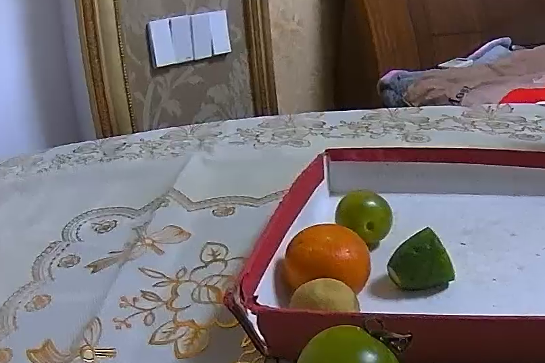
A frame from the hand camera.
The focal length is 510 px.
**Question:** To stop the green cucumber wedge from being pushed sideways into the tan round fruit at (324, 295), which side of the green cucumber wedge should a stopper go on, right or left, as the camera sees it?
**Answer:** left

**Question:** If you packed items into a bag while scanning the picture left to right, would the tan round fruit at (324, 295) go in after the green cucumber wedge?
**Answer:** no

